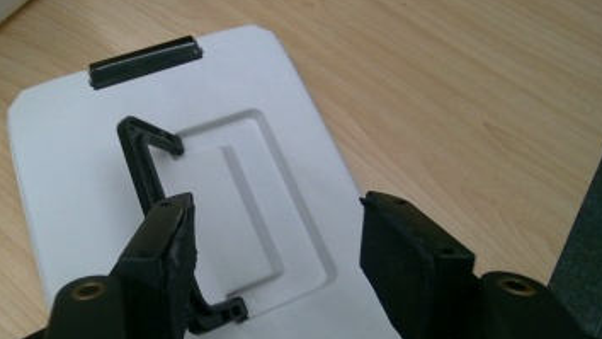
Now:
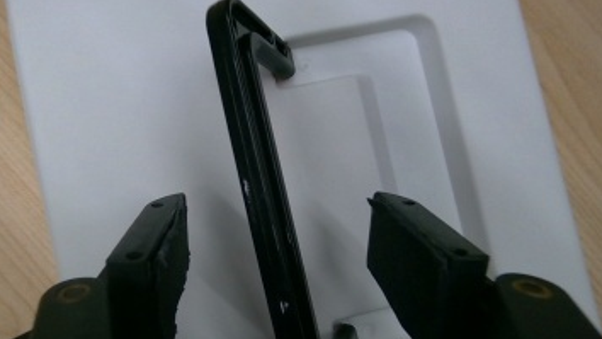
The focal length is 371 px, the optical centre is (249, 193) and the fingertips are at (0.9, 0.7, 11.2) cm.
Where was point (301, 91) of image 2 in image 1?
[189, 160]
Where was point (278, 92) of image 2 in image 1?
[173, 163]
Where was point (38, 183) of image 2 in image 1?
[30, 244]
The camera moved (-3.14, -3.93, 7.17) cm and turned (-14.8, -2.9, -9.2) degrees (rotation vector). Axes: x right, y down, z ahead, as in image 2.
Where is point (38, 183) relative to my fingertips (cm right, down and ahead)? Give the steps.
Same point in image 1: (30, 244)
Lens distortion: small
Corrected for the turn = (30, 244) rotated by (14.8, 2.9, 9.2) degrees = (55, 114)
Parallax in y = 114 - 183 = -69 px
Pixels from centre = 114 - 193 = -79 px
Depth = (focal length * move down - pixels from centre * move ahead) / parallax = (371 * (-3.93) - (-79) * 7.17) / (-69) = (-1458.03 - (-566.43)) / (-69) = -891.6 / (-69) = 12.9 cm
Right of the camera = (x - centre x) * depth / focal length = (38 - 249) * 12.9 / 371 = -7.3 cm
Down from the camera = (y - centre y) * depth / focal length = (183 - 193) * 12.9 / 371 = -0.3 cm
Offset = (right, down, depth) - fingertips = (-7.3, -0.3, 12.9) - (0.9, 0.7, 11.2) = (-8.2, -1.0, 1.7) cm
If I closed now, would that point be between the fingertips? no
